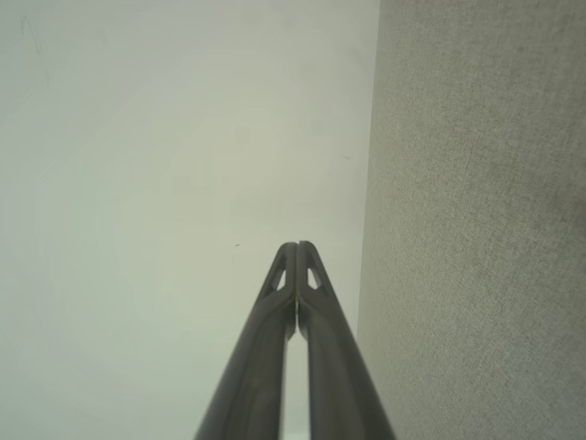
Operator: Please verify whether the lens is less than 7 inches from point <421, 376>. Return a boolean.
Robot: False
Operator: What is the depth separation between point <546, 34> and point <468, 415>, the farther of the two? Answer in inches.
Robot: 2.6
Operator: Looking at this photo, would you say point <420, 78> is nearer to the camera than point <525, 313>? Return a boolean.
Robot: False
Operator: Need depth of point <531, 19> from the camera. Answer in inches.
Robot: 5.8
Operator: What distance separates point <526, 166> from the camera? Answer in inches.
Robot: 6.0
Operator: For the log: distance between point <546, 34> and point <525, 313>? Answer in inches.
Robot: 5.6
